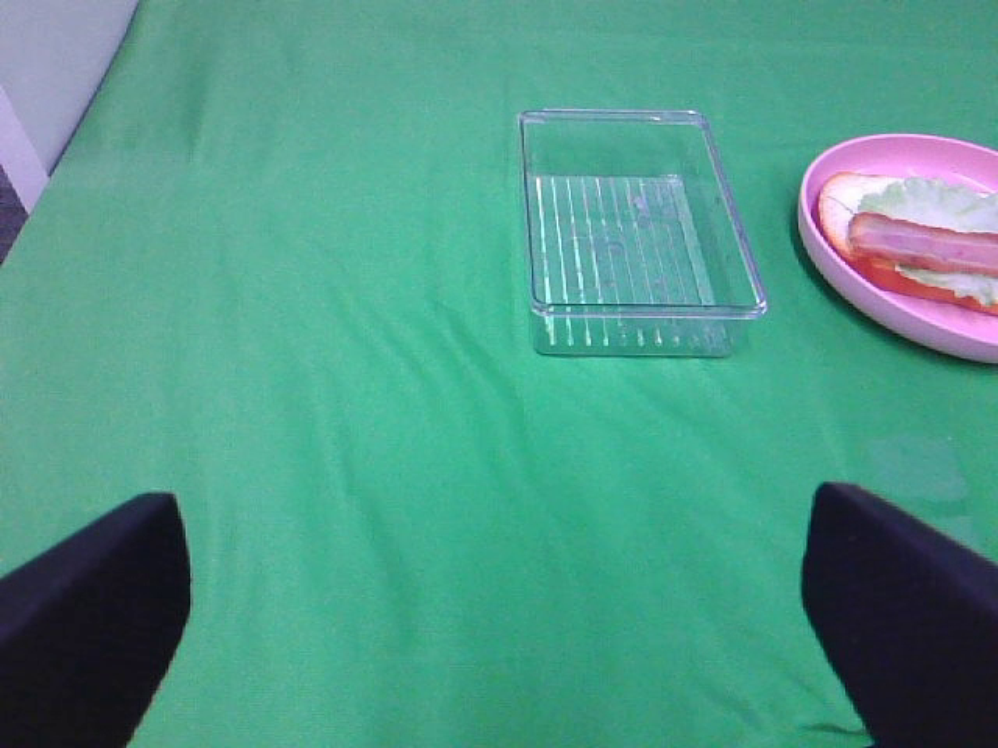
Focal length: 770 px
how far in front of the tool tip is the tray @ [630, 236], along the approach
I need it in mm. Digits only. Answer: 427
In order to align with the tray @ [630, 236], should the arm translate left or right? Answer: right
